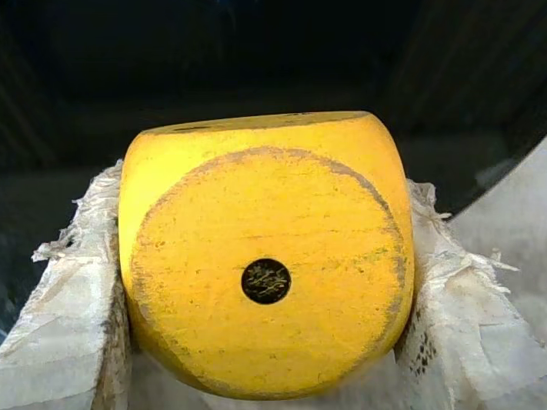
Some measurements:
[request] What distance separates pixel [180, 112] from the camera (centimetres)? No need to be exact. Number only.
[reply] 29
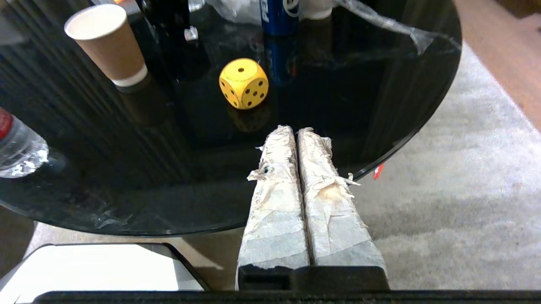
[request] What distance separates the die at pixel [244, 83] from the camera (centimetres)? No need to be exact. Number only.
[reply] 34
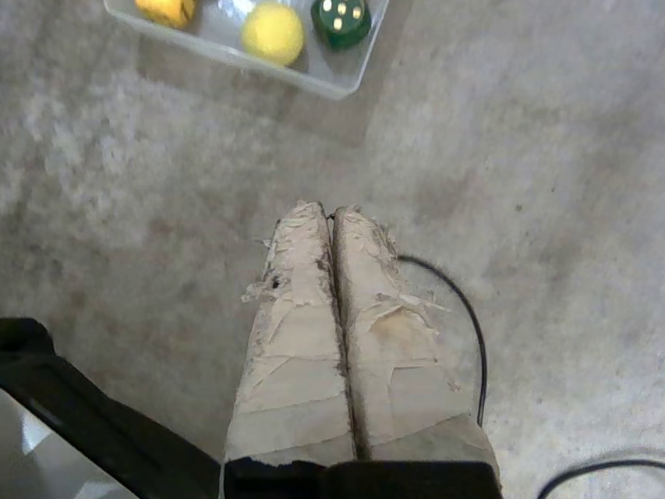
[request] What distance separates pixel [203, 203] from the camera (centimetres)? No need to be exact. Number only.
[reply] 55
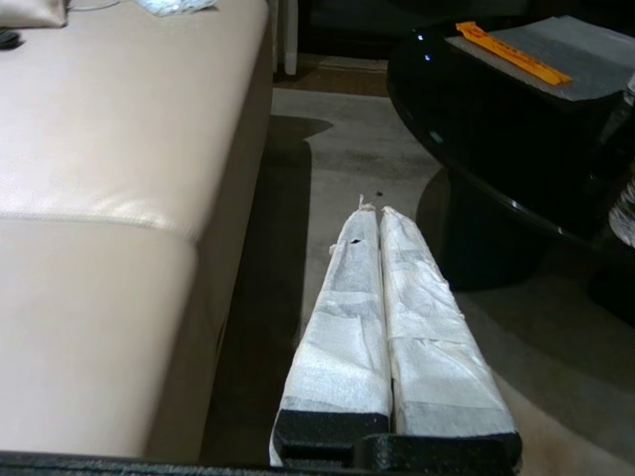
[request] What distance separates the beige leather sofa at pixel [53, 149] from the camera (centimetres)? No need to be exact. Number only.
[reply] 55
